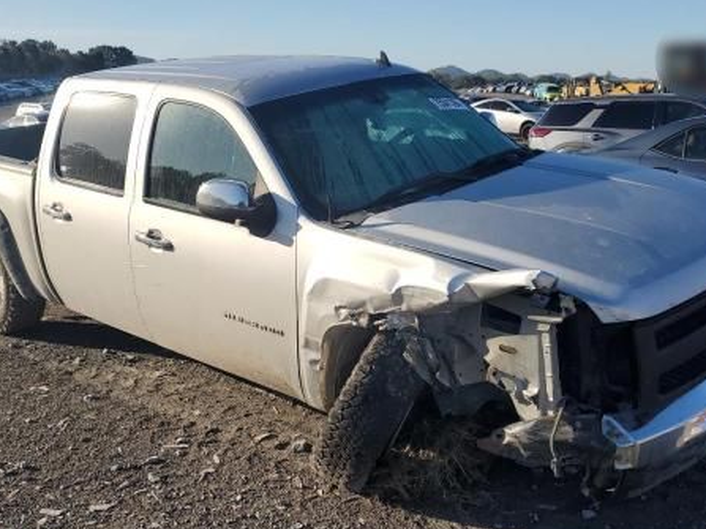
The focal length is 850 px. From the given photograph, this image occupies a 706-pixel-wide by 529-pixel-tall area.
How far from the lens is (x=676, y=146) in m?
8.20

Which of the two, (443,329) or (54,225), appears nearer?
(443,329)

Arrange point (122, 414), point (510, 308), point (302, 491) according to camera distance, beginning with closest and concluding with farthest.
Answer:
point (510, 308) < point (302, 491) < point (122, 414)

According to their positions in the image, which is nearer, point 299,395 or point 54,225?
point 299,395

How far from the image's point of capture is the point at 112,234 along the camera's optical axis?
4741 millimetres

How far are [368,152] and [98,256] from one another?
1729mm

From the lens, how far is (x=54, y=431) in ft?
15.4

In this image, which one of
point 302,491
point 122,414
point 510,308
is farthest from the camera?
point 122,414

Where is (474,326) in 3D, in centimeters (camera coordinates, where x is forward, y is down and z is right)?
(329, 24, 47)

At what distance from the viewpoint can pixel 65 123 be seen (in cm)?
527

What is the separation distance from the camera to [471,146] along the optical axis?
4.75m

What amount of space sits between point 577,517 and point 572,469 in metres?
0.44

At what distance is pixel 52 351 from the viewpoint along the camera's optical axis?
6.04 m

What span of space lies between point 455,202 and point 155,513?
197cm

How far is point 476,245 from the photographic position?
3.45m

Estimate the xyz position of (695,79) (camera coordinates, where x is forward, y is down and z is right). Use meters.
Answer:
(17.87, -3.79, 7.04)

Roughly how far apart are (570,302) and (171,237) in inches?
86.2

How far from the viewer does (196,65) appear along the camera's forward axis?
5.14 metres

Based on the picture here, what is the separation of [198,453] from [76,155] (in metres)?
2.01

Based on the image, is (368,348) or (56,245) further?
(56,245)

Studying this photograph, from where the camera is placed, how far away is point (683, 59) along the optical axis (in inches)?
689

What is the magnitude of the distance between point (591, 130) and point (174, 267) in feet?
29.8

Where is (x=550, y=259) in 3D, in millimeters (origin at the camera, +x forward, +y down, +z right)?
(3281, -17, 754)
